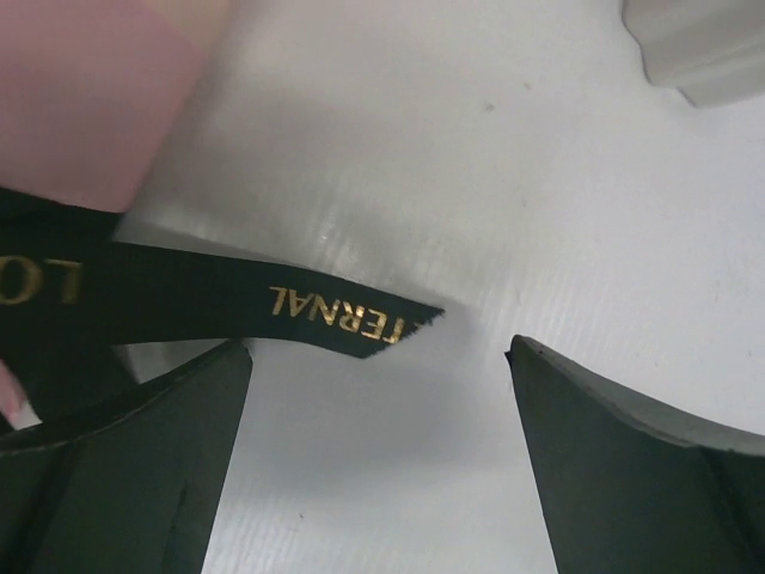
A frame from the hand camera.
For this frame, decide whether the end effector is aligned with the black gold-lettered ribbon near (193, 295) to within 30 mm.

no

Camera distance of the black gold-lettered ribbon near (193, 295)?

around 134 mm

